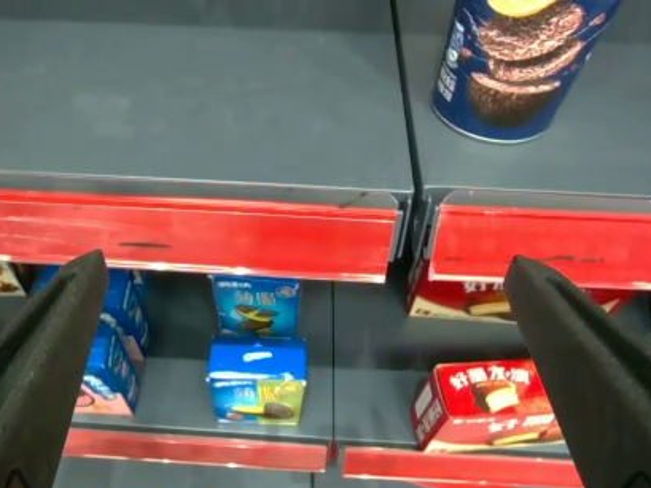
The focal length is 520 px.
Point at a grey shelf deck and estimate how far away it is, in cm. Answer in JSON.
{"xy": [214, 97], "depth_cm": 30.8}
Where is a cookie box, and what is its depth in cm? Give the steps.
Position in the image: (255, 366)
Edges: (207, 379), (306, 382)
Size in the image = sqrt((306 - 207)**2 + (382 - 379)**2) = 99 px
True size ~ 9.7 cm
Distance = focal length * true size / size in the image = 520 * 9.7 / 99 = 50.9 cm
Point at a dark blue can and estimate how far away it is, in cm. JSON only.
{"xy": [521, 42], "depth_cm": 26.0}
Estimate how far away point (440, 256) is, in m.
0.293
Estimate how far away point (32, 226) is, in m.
0.277
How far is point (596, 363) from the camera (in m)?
0.090
